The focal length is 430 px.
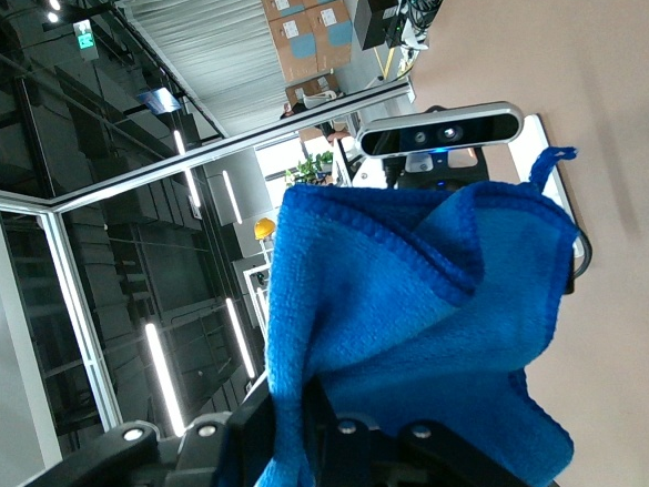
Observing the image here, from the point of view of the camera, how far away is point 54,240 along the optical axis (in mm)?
1314

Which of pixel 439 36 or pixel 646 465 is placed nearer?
pixel 646 465

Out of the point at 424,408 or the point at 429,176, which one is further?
the point at 429,176

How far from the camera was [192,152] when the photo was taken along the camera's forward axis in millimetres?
1353

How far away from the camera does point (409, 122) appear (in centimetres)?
27.9

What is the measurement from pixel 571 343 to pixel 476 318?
81.2 cm

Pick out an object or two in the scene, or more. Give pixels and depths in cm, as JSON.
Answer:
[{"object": "towel", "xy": [428, 292], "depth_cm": 12.8}]

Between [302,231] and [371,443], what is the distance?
6.0 cm

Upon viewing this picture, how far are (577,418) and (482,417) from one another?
36.84 inches

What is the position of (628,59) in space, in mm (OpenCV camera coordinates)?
(345, -209, 484)

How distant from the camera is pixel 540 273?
0.148 m

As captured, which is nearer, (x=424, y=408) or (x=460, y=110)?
(x=424, y=408)

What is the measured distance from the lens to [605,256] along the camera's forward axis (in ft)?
2.096

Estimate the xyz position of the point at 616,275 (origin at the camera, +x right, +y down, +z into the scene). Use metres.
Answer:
(0.426, 0.047, 0.627)

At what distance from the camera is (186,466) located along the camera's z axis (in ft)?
0.309

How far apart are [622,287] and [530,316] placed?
1.955 feet

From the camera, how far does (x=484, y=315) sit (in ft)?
0.483

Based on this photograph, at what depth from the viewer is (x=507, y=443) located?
153 millimetres
